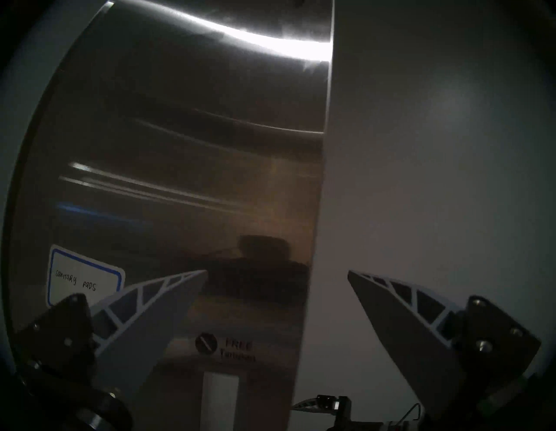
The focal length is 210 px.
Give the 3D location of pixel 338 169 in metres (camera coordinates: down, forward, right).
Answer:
(-0.141, 0.627, 0.184)

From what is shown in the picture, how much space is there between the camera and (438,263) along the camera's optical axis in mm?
558

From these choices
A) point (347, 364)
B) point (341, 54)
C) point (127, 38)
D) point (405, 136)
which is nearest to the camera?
point (127, 38)

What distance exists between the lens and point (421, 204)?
58.1 cm

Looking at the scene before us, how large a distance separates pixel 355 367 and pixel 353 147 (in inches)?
25.24

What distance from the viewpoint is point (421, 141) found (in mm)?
614

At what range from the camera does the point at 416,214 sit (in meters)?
0.57

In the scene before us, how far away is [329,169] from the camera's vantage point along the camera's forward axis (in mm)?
627

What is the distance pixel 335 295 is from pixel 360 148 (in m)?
0.44

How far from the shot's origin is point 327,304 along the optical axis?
0.58 metres

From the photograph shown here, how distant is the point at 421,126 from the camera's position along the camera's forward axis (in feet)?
2.04

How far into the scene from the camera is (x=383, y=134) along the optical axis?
617 mm

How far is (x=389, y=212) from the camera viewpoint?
582 millimetres

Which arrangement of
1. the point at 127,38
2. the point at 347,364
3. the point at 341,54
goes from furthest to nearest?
1. the point at 341,54
2. the point at 347,364
3. the point at 127,38

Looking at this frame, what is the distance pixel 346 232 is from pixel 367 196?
11.9cm

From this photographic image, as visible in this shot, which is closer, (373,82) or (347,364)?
(347,364)

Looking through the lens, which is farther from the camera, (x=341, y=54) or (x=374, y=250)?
(x=341, y=54)

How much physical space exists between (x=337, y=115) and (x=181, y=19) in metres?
0.50

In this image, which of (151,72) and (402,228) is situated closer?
(151,72)

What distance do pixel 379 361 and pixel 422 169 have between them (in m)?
0.58

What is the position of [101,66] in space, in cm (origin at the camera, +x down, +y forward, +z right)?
(-25.9, 28.1, -30.4)

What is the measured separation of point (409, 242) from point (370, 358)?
1.134 feet

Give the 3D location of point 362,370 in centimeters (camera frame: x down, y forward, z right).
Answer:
(43.6, 53.8, 23.9)
